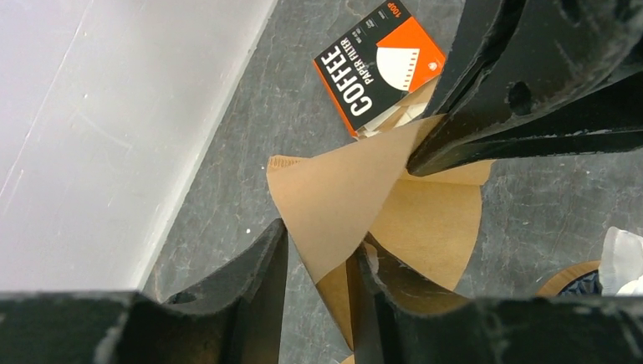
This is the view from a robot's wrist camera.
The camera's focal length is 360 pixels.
distance from camera to pixel (346, 115) (centimetres):
44
distance from pixel (189, 122) to pixel (346, 115) (centimetres):
29
viewer distance to pixel (449, 41) (centimetres):
46
camera range to pixel (416, 62) (centimetres):
42
distance from pixel (187, 10) to pixel (411, 5) (centimetres):
32
real distance pixel (274, 152) to pixel (416, 62) (centimetres):
25
pixel (189, 122) camera range (centimetres):
60
pixel (411, 5) z-depth (centimetres):
50
